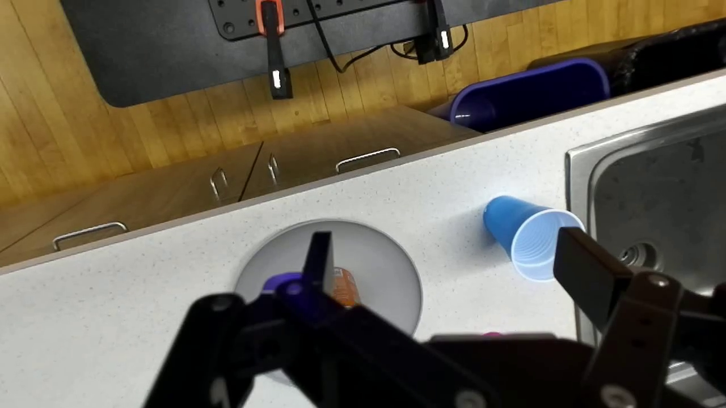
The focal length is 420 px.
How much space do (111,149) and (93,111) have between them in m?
0.116

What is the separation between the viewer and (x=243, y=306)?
0.111 m

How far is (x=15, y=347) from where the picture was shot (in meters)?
0.517

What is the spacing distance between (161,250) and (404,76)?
1028mm

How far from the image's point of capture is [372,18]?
0.487 meters

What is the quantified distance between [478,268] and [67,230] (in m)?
0.714

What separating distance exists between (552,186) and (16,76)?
55.87 inches

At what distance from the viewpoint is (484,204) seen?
0.582 meters

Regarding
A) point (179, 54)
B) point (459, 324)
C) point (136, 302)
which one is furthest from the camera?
point (459, 324)

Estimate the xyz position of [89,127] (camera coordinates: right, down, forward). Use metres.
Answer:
(-0.822, -0.228, 1.238)

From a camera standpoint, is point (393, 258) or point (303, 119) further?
point (303, 119)

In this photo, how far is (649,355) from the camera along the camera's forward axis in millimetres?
83

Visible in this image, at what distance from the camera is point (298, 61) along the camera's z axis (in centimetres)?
48.6

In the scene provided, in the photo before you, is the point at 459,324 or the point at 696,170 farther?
the point at 696,170

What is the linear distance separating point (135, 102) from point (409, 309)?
1.451 ft

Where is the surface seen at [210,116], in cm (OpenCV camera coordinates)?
(-47.6, -27.1, 127.9)

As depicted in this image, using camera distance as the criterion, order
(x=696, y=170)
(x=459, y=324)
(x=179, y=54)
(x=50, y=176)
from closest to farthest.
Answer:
(x=179, y=54) → (x=459, y=324) → (x=696, y=170) → (x=50, y=176)

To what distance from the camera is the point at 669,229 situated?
74.8 centimetres

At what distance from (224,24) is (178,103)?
90.2 cm

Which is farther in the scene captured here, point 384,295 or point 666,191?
point 666,191

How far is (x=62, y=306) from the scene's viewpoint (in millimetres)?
513

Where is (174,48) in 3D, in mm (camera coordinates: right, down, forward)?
(-211, -173, 460)

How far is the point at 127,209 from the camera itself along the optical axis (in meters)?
0.781
